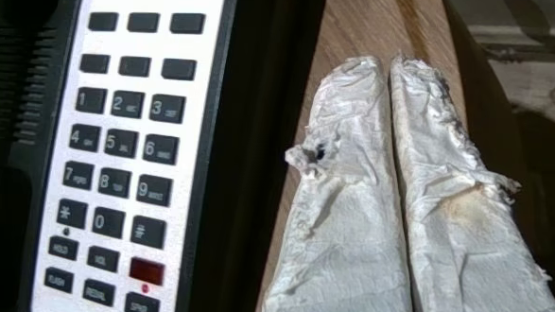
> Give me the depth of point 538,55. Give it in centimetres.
76.3 centimetres
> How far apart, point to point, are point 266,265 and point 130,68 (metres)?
0.093 metres
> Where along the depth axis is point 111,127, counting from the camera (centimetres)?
24.2 centimetres
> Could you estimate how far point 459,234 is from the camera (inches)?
3.2 inches
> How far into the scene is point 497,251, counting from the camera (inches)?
3.1 inches
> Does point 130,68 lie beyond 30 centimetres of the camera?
no
